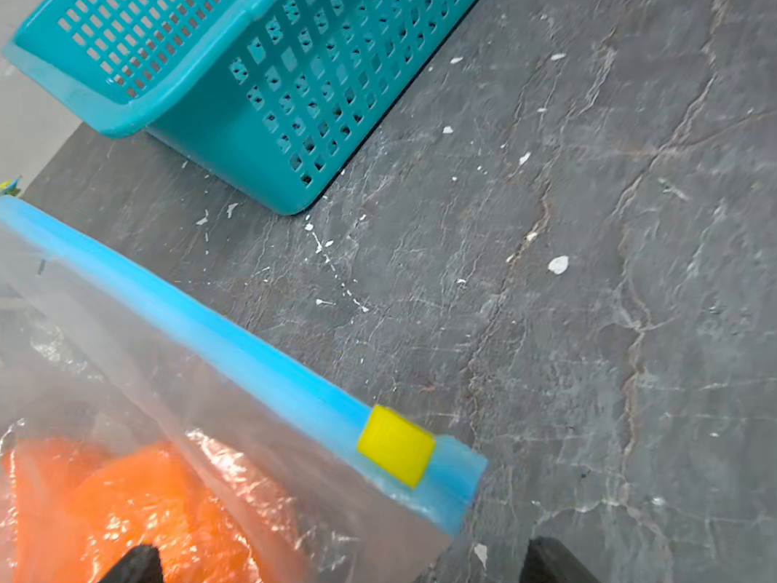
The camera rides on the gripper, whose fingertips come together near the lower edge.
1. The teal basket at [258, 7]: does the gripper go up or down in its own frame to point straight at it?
Up
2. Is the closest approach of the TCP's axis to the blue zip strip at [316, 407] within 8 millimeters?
No
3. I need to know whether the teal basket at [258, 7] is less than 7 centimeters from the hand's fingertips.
No
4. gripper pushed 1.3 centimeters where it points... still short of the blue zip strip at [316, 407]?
Yes
